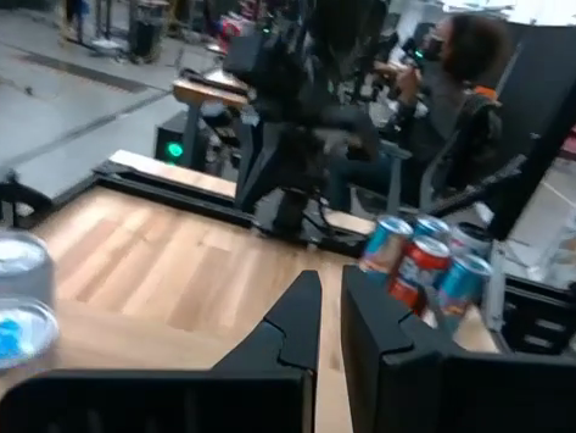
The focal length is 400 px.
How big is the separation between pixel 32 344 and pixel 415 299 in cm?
51.0

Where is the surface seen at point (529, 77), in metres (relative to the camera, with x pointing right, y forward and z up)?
(1.992, 3.267, 1.147)

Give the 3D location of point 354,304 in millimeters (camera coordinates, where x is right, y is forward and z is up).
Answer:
(14, 80, -18)

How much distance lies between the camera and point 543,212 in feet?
12.850

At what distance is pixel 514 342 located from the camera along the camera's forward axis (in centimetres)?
78.4

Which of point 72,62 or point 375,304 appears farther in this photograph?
point 72,62

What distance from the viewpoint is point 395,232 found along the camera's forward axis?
1.916ft

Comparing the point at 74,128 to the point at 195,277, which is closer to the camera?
the point at 195,277

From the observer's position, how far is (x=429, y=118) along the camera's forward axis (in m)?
1.825

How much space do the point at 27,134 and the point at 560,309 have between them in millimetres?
3298

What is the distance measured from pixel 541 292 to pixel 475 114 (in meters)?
1.506

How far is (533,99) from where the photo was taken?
320.3 cm

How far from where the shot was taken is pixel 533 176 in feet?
2.147

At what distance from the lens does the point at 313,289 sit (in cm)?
8.9

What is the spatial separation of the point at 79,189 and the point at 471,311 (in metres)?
0.718

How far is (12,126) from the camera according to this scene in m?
2.900

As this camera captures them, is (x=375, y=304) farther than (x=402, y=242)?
No

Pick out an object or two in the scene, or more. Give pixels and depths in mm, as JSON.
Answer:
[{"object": "seated person", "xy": [464, 82], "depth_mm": 1803}]
